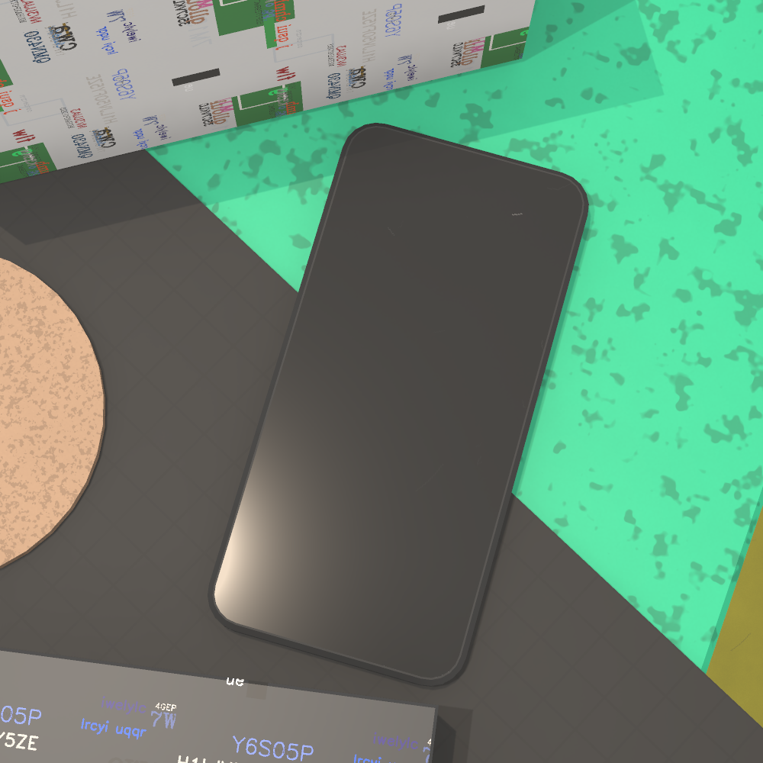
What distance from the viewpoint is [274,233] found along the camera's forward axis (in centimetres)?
52.7

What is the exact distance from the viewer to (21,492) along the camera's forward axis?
19.83 inches

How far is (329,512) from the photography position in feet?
1.64

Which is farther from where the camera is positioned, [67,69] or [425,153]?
[425,153]

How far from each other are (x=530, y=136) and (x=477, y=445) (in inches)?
3.74

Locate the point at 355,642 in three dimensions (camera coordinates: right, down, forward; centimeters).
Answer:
(-0.7, 7.0, 49.2)

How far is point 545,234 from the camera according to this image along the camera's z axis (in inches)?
20.31

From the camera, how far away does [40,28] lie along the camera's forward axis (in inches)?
17.03

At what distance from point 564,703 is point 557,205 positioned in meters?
0.14

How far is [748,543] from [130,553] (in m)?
0.17

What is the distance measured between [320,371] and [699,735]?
14.2cm

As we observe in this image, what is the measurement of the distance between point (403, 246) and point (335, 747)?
5.61 inches

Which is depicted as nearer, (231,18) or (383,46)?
(231,18)

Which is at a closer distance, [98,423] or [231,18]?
[231,18]

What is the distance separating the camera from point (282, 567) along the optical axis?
0.50 metres

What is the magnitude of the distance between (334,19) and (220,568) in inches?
5.84

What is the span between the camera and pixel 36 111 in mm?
480

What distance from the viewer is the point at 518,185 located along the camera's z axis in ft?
1.70

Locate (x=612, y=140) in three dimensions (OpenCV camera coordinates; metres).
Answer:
(0.067, -0.070, 0.533)

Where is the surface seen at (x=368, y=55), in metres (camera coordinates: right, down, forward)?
(-0.003, -0.089, 0.501)

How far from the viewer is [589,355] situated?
0.52 meters
